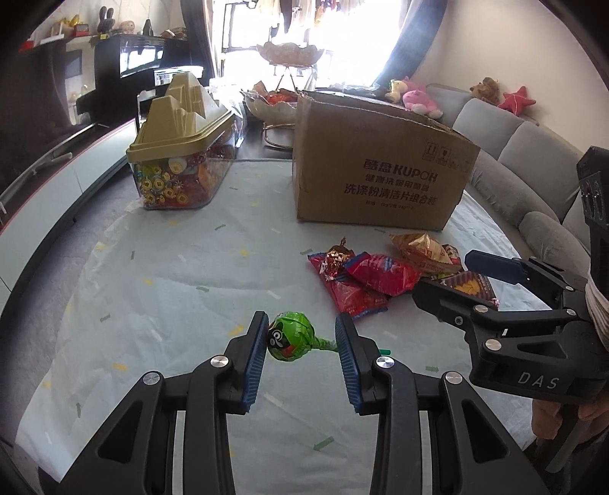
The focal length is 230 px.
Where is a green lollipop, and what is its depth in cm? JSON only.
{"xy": [290, 335], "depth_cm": 10.1}
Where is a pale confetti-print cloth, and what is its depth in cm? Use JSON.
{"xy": [171, 273], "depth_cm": 21.8}
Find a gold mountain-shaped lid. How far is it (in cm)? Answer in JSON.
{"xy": [170, 128], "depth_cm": 22.5}
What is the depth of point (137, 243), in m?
0.24
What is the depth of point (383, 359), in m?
0.07
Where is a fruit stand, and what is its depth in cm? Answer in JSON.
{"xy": [287, 57], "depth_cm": 43.8}
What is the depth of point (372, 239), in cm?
29.0
